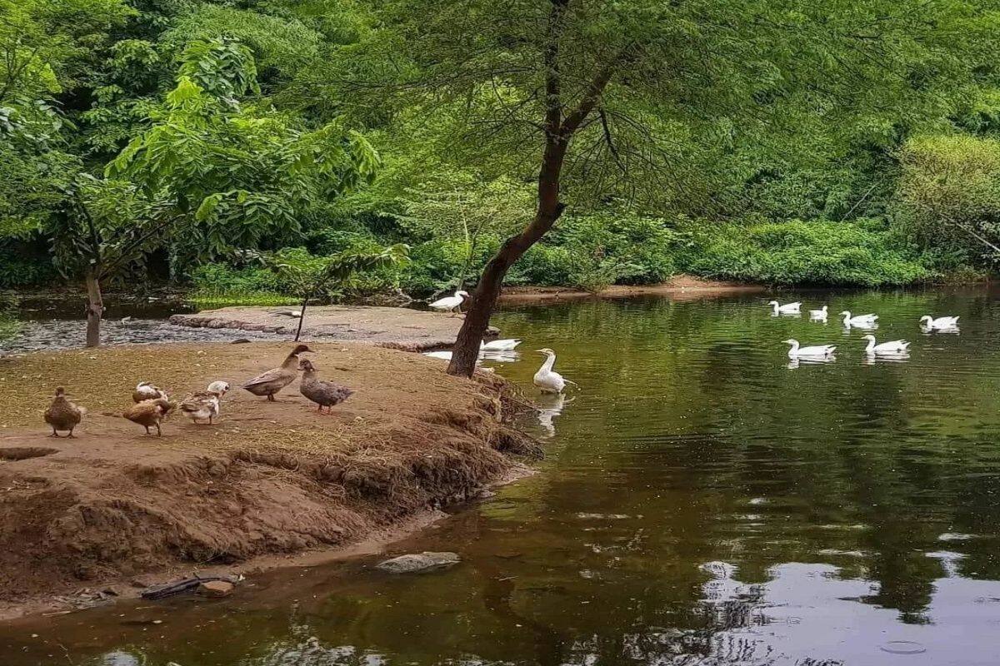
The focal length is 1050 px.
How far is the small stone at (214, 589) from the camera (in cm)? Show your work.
Edge pixels: (198, 588), (234, 588)
Physical size ≈ 25.6 cm
Size in the image = 234 - 198 = 36 px
Distance from the camera = focal length × physical size / size in the image = 1050 × 25.6 / 36 = 746.7 cm
